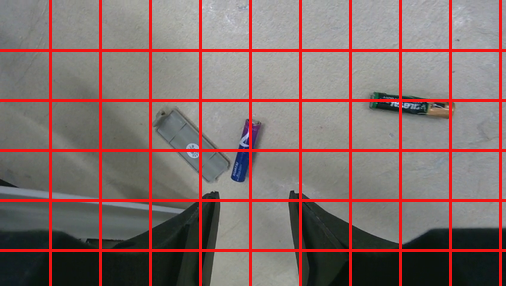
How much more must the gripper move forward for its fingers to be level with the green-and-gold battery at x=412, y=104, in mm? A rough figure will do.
32 mm more.
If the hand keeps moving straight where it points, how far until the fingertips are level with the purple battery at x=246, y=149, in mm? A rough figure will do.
32 mm or so.
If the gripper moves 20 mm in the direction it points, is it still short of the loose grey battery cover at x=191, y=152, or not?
yes
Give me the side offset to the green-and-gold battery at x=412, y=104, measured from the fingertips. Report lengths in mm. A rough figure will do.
88 mm right to line up with the green-and-gold battery at x=412, y=104.
